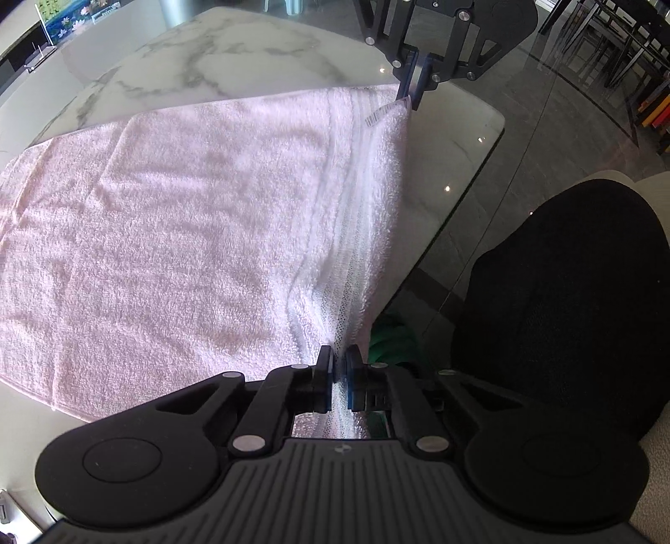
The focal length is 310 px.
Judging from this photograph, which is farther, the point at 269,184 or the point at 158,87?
the point at 158,87

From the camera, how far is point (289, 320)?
18.6 centimetres

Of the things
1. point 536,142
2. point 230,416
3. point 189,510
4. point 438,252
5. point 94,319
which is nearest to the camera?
point 189,510

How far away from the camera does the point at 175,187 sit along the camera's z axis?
210 millimetres

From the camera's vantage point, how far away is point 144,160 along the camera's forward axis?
218 millimetres

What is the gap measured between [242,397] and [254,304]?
4.16 inches

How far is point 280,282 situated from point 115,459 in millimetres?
156

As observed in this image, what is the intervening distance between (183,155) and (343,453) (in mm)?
249

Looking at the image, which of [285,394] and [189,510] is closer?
[189,510]

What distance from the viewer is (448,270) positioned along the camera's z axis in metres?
0.719

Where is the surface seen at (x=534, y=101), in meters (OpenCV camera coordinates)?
(0.839, -0.761, 1.023)

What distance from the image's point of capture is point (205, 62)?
0.281 m

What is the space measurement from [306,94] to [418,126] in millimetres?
110

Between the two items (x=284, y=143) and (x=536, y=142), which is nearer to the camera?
(x=284, y=143)

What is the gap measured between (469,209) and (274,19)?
26.09 inches

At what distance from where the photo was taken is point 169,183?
0.692 ft

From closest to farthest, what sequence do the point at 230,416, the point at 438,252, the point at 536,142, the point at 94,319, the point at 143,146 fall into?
the point at 230,416 → the point at 94,319 → the point at 143,146 → the point at 438,252 → the point at 536,142

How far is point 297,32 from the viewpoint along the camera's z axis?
12.05 inches

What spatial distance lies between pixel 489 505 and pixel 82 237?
295 millimetres

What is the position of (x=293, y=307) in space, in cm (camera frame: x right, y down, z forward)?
(-2.9, 1.9, 18.5)

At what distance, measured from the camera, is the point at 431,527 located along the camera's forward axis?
3.6cm

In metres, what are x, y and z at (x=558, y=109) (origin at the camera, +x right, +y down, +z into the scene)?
(1.001, -0.768, 1.041)

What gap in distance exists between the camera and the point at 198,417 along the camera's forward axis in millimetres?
65
